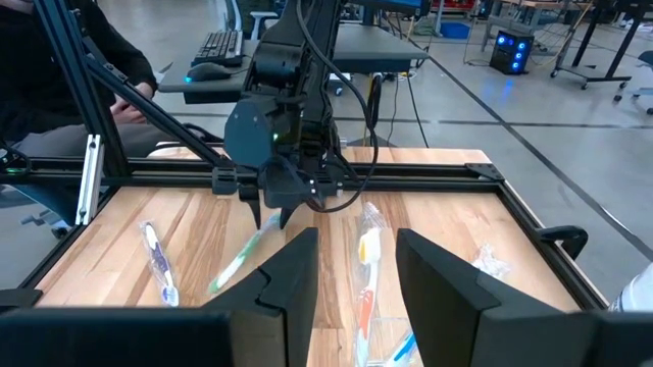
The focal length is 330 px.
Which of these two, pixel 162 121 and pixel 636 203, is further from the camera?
pixel 636 203

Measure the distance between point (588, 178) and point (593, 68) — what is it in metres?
3.05

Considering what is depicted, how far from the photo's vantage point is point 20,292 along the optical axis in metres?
0.42

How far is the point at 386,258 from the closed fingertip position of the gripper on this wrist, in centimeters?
41.0

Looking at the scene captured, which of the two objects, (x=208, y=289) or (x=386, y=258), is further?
(x=386, y=258)

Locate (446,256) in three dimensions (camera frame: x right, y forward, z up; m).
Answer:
(0.030, 0.083, -0.018)

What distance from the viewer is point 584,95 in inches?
156.66

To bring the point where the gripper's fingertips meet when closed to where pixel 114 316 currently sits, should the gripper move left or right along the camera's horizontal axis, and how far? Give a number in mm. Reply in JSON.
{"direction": "left", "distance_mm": 33}

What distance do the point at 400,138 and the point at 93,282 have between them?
266.2 cm

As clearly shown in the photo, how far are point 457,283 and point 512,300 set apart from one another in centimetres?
1.0

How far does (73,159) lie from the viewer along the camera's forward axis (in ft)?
2.12

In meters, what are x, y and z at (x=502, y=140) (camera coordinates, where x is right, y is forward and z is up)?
(1.561, 2.928, 0.399)

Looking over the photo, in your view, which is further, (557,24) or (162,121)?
(557,24)

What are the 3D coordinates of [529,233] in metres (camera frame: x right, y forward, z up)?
(0.338, 0.549, -0.082)

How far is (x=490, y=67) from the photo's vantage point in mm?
4854

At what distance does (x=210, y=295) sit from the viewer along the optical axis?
43.4 centimetres

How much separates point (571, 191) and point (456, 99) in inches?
69.67

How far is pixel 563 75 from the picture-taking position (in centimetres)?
463.9

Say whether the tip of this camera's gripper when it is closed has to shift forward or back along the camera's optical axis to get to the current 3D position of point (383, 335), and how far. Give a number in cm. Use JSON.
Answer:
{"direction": "forward", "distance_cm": 28.8}

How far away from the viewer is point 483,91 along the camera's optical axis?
399.7cm

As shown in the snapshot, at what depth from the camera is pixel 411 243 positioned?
0.301ft

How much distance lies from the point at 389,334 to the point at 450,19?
6825 mm

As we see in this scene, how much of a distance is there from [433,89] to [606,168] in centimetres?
195.5

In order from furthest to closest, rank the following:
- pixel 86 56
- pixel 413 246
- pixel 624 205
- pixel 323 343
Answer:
pixel 624 205 → pixel 86 56 → pixel 323 343 → pixel 413 246

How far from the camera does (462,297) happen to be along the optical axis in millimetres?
64

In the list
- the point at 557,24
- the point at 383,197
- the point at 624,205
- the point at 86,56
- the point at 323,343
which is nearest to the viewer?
the point at 323,343

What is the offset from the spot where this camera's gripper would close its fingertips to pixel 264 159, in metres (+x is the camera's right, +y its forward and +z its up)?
(-0.080, 0.261, 0.047)
